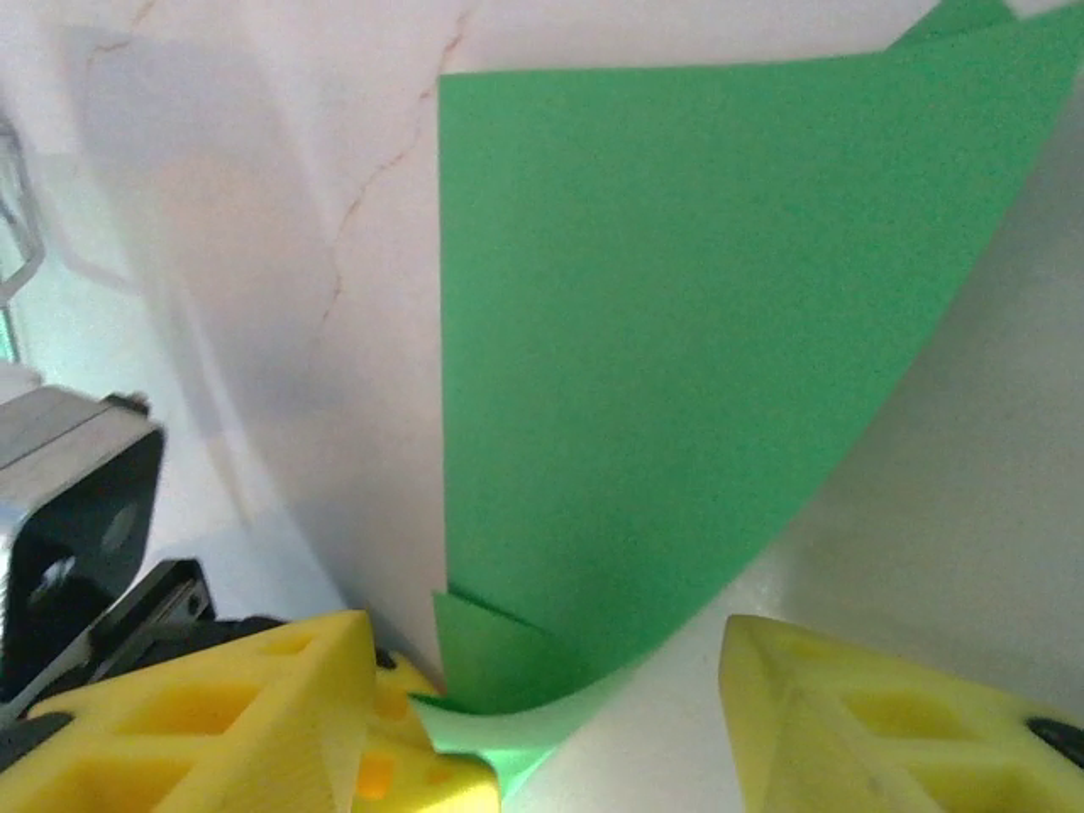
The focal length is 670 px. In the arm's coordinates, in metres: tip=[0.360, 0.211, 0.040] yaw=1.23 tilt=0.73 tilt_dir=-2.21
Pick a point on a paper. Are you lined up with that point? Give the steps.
Paper: pixel (705, 261)
Going straight down, the gripper lands at: (651, 572)
Offset right in the image ≈ 0.007 m
Offset up in the image ≈ 0.052 m
Image right, in the arm's axes = (cos(yaw), sin(yaw)) = (cos(1.23), sin(1.23)) = (0.334, 0.942)
Image up, in the arm's axes = (-sin(yaw), cos(yaw)) = (-0.942, 0.334)
Move = offset right * image right + offset up * image up = 0.007 * (0.334, 0.942) + 0.052 * (-0.942, 0.334) = (-0.047, 0.024) m
New position = tip + move = (0.360, 0.211) + (-0.047, 0.024) = (0.313, 0.235) m
Distance to move = sqrt((-0.047)^2 + 0.024^2) = 0.053 m
Lined up (within 0.02 m)? 0.053 >= 0.02, so no
